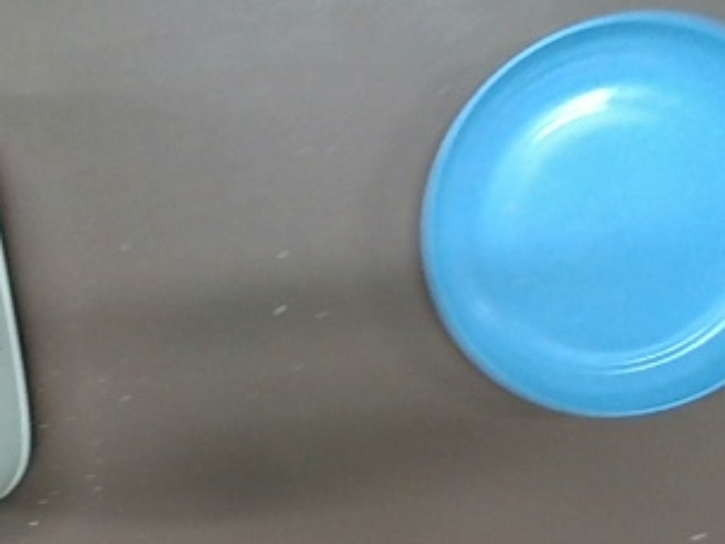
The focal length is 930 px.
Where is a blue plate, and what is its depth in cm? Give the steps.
Location: (628, 223)
Edges: (629, 15), (629, 413)
Size in pixels = 413 - 15 = 398 px
True size ~ 19.8 cm
Distance = focal length * true size / size in pixels = 930 * 19.8 / 398 = 46.3 cm
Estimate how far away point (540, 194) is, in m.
0.470
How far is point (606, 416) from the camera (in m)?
0.490
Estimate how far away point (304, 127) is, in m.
0.480
